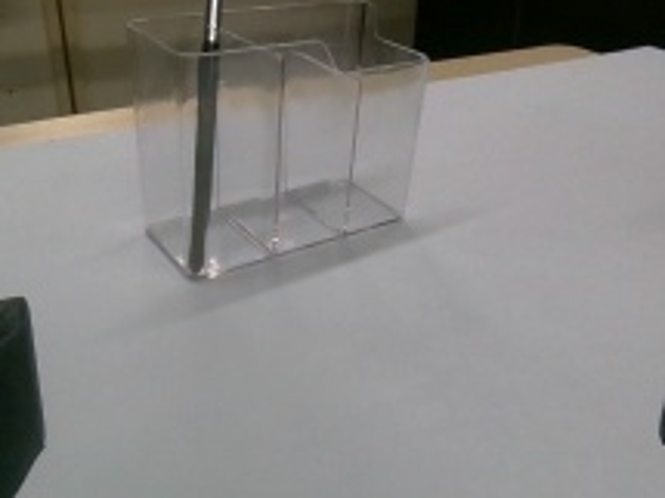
Relative to the camera, the spot at pixel [54, 47] sits at a depth of 54.8 inches.
Relative to the camera, the spot at pixel [375, 335] sits at a depth of 10.8 inches.
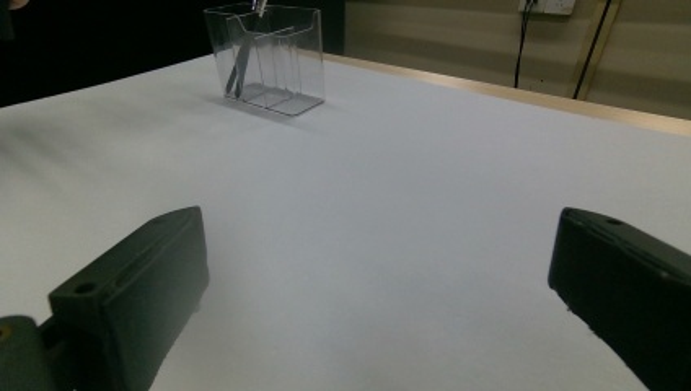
Relative to the camera, the spot at pixel [439, 349] sits at a depth of 6.6 inches.
Relative to the camera, the spot at pixel [356, 230] sits at a depth of 9.3 inches.
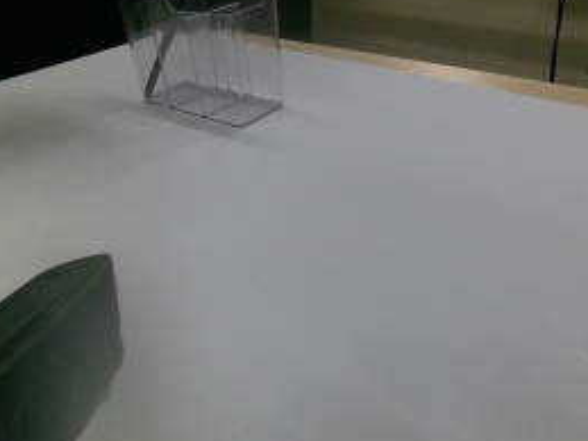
Relative to the camera, the spot at pixel [76, 62] sits at a depth of 23.2 inches.
Relative to the camera, the spot at pixel [557, 176] sits at a depth of 11.7 inches.
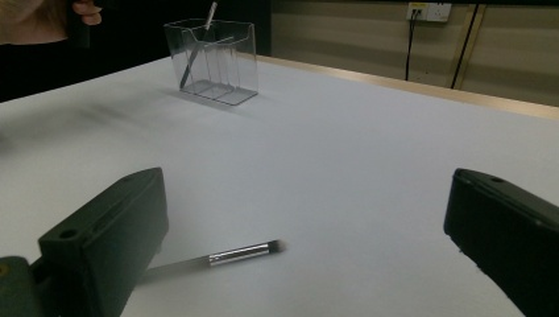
Relative to the camera, the spot at pixel [542, 79] sits at a depth of 45.4 inches.
Relative to the camera, the spot at pixel [363, 221] sits at a depth of 8.7 inches.
